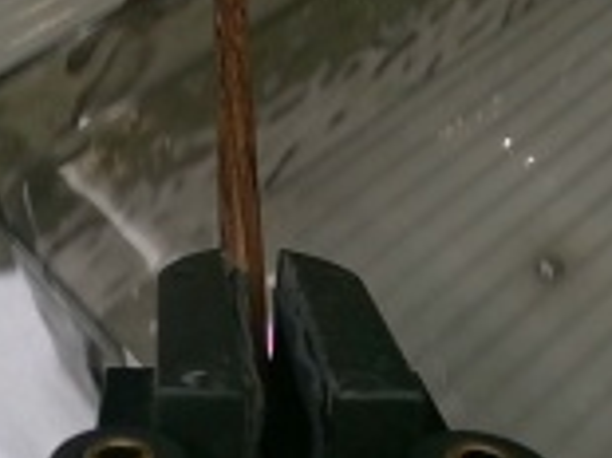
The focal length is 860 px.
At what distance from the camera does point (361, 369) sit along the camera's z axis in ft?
0.258

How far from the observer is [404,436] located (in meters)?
0.076

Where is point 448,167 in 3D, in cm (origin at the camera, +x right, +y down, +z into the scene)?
(4.4, -1.9, 28.5)

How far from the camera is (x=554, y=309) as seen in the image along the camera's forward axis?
0.852 feet

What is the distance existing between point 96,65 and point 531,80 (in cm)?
15.8

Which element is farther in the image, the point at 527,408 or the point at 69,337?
the point at 527,408

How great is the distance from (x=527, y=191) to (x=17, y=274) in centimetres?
16.0

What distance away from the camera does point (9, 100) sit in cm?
20.2

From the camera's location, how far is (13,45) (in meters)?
0.304

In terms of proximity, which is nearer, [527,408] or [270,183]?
[527,408]

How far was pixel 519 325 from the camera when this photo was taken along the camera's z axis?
25.6cm

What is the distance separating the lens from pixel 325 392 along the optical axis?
0.076m

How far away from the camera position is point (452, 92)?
0.303m

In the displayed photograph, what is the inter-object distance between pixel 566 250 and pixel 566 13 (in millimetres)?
101

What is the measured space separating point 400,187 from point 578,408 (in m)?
0.084

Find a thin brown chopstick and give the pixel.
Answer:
(238, 80)

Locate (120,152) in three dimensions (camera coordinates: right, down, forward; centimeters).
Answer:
(-4.5, -1.9, 20.3)

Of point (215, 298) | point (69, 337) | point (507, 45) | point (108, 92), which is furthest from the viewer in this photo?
point (507, 45)
